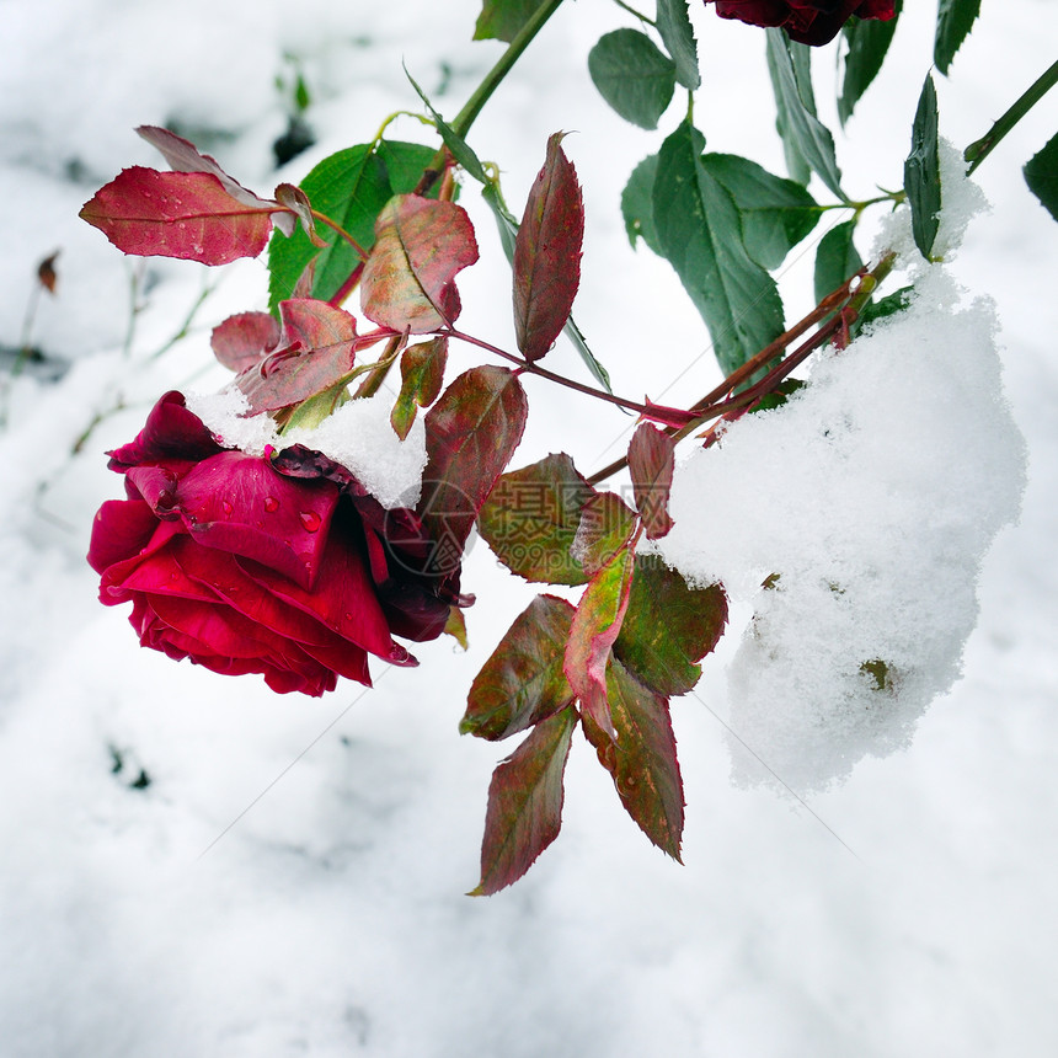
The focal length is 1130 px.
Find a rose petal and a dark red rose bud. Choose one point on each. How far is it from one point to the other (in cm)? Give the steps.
Rose petal: at (258, 513), depth ~ 23.5 cm
Dark red rose bud: at (258, 559), depth ~ 23.6 cm
Difference in the image plane ~ 0.9 cm
Depth difference = 23.6 - 23.5 = 0.1 cm
Straight-line distance = sqrt(difference in the image plane**2 + depth difference**2) = sqrt(0.9**2 + 0.1**2) = 0.9 cm
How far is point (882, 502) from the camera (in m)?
0.246
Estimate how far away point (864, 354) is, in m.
0.260
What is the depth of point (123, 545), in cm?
25.9
